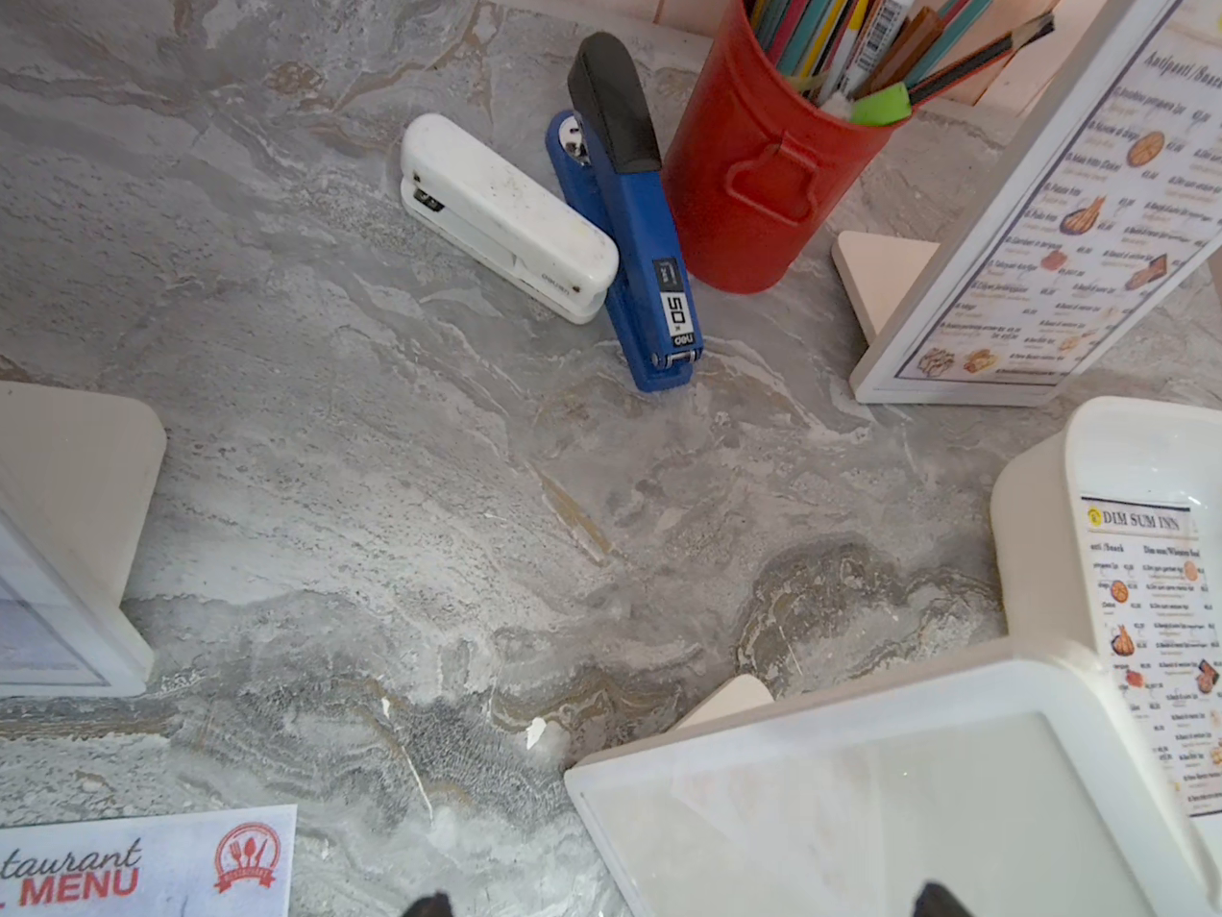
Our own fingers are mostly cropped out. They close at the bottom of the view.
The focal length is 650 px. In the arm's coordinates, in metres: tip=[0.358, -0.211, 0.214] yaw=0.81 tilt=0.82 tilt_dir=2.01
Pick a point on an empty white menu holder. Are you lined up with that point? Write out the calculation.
Empty white menu holder: pixel (875, 856)
Where the gripper would land if lowered vertically: (514, 806)
Gap right in the image ≈ 0.059 m
Gap up in the image ≈ -0.001 m
Image right, in the arm's axes = (cos(yaw), sin(yaw)) = (cos(0.81), sin(0.81)) = (0.689, 0.724)
Image up, in the arm's axes = (-sin(yaw), cos(yaw)) = (-0.724, 0.689)
Move = gap right × image right + gap up × image up = 0.059 × (0.689, 0.724) + (-0.001) × (-0.724, 0.689) = (0.041, 0.042) m
Goal = tip + move = (0.358, -0.211) + (0.041, 0.042) = (0.399, -0.169) m
Distance to move = √(0.041² + 0.042²) = 0.059 m
Lined up (within 0.02 m)? 0.059 ≥ 0.02, so no
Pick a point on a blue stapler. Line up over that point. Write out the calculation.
Blue stapler: pixel (641, 231)
Where the gripper would land if lowered vertically: (514, 806)
Gap right in the image ≈ 0.034 m
Gap up in the image ≈ 0.238 m
Image right, in the arm's axes = (cos(yaw), sin(yaw)) = (cos(0.81), sin(0.81)) = (0.689, 0.724)
Image up, in the arm's axes = (-sin(yaw), cos(yaw)) = (-0.724, 0.689)
Move = gap right × image right + gap up × image up = 0.034 × (0.689, 0.724) + 0.238 × (-0.724, 0.689) = (-0.149, 0.189) m
Goal = tip + move = (0.358, -0.211) + (-0.149, 0.189) = (0.209, -0.022) m
Distance to move = √((-0.149)² + 0.189²) = 0.241 m
Lined up before the move (within 0.02 m)? 0.241 ≥ 0.02, so no
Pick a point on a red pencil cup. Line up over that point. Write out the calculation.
Red pencil cup: pixel (758, 185)
Where the gripper would land if lowered vertically: (514, 806)
Gap right in the image ≈ 0.081 m
Gap up in the image ≈ 0.253 m
Image right, in the arm's axes = (cos(yaw), sin(yaw)) = (cos(0.81), sin(0.81)) = (0.689, 0.724)
Image up, in the arm's axes = (-sin(yaw), cos(yaw)) = (-0.724, 0.689)
Move = gap right × image right + gap up × image up = 0.081 × (0.689, 0.724) + 0.253 × (-0.724, 0.689) = (-0.127, 0.233) m
Goal = tip + move = (0.358, -0.211) + (-0.127, 0.233) = (0.231, 0.022) m
Distance to move = √((-0.127)² + 0.233²) = 0.265 m
Lined up before the move (within 0.02 m)? 0.265 ≥ 0.02, so no
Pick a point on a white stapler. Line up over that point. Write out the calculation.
White stapler: pixel (504, 215)
Where the gripper would land if lowered vertically: (514, 806)
Gap right in the image ≈ -0.025 m
Gap up in the image ≈ 0.234 m
Image right, in the arm's axes = (cos(yaw), sin(yaw)) = (cos(0.81), sin(0.81)) = (0.689, 0.724)
Image up, in the arm's axes = (-sin(yaw), cos(yaw)) = (-0.724, 0.689)
Move = gap right × image right + gap up × image up = -0.025 × (0.689, 0.724) + 0.234 × (-0.724, 0.689) = (-0.187, 0.143) m
Goal = tip + move = (0.358, -0.211) + (-0.187, 0.143) = (0.171, -0.068) m
Distance to move = √((-0.187)² + 0.143²) = 0.235 m
Lined up before the move (within 0.02 m)? 0.235 ≥ 0.02, so no
